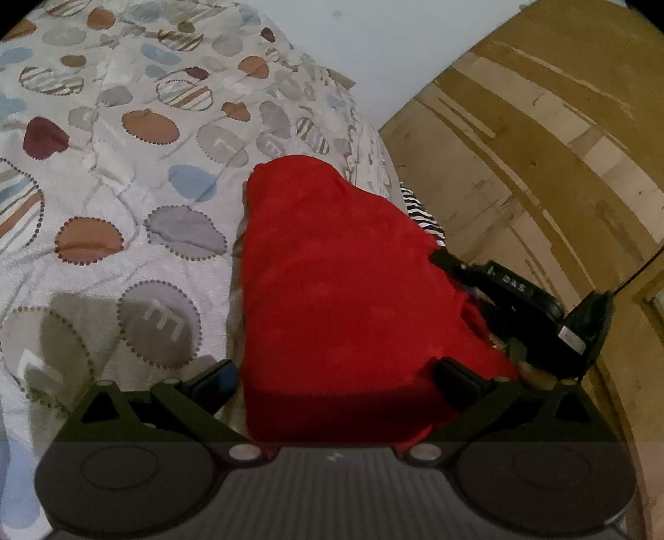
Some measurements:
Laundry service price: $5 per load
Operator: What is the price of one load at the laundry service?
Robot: One load costs $5.
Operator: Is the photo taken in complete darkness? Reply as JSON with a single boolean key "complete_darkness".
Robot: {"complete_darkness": false}
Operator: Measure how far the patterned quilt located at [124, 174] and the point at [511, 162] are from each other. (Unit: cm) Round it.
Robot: 111
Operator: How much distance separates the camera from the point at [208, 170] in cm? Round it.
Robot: 26
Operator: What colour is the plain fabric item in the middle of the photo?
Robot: The plain fabric item is red.
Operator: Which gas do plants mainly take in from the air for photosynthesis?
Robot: Plants mainly take in carbon dioxide for photosynthesis.
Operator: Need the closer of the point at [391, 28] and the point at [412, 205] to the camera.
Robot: point at [412, 205]
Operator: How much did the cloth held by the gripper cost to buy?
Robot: The photo can't show what the cloth cost, so I can't tell.
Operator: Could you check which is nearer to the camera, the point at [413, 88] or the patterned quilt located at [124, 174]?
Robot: patterned quilt located at [124, 174]
